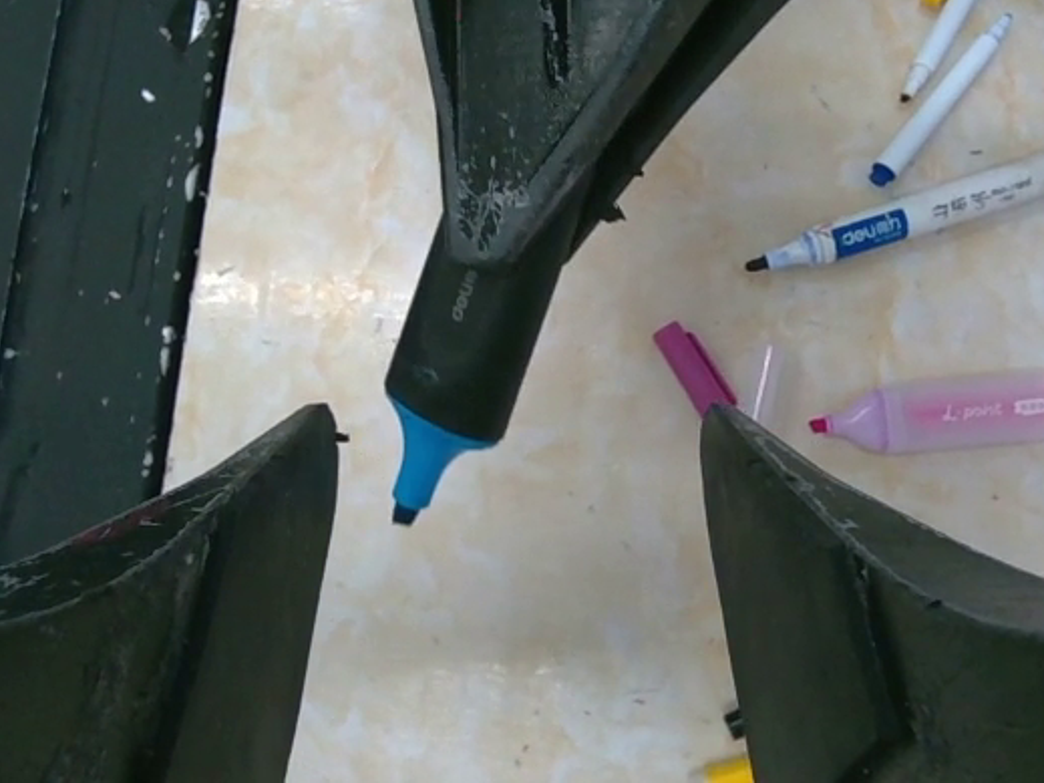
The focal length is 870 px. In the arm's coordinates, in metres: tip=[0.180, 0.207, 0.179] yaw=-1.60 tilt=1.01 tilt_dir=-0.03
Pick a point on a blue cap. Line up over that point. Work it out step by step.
Blue cap: pixel (433, 445)
Spot straight below the gripper: (521, 426)
Gap right in the picture ~ -0.017 m
Gap up in the picture ~ -0.003 m
Picture right, in the arm's axes = (cos(yaw), sin(yaw)) = (cos(-1.60), sin(-1.60)) = (-0.029, -1.000)
Picture up, in the arm's axes = (-sin(yaw), cos(yaw)) = (1.000, -0.029)
Move = gap right * picture right + gap up * picture up = -0.017 * (-0.029, -1.000) + (-0.003) * (1.000, -0.029) = (-0.003, 0.017) m
New position = tip + move = (0.180, 0.207) + (-0.003, 0.017) = (0.177, 0.224) m
Length of the move = sqrt((-0.003)**2 + 0.017**2) = 0.017 m
Lined up before moving (within 0.02 m)? 0.017 < 0.02, so yes
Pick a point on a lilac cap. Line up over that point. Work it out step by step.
Lilac cap: pixel (676, 341)
Spot straight below the gripper: (521, 426)
Gap right in the picture ~ 0.053 m
Gap up in the picture ~ 0.031 m
Picture right, in the arm's axes = (cos(yaw), sin(yaw)) = (cos(-1.60), sin(-1.60)) = (-0.029, -1.000)
Picture up, in the arm's axes = (-sin(yaw), cos(yaw)) = (1.000, -0.029)
Move = gap right * picture right + gap up * picture up = 0.053 * (-0.029, -1.000) + 0.031 * (1.000, -0.029) = (0.029, -0.054) m
New position = tip + move = (0.180, 0.207) + (0.029, -0.054) = (0.209, 0.153) m
Length of the move = sqrt(0.029**2 + (-0.054)**2) = 0.061 m
Lined up before moving (within 0.02 m)? 0.061 >= 0.02, so no
